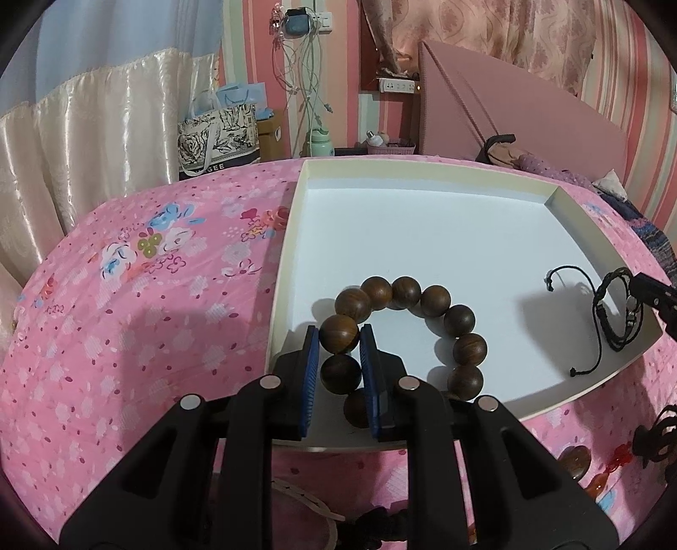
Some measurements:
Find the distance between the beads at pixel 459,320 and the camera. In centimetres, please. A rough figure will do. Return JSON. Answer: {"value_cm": 13}
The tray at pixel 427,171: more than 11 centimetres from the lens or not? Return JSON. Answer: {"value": true}
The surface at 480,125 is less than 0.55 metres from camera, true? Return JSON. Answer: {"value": false}
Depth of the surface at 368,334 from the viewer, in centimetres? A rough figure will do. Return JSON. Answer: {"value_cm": 11}
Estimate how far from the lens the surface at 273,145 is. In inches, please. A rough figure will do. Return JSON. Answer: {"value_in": 31}
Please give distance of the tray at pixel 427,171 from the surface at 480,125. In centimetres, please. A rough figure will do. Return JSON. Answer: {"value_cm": 95}
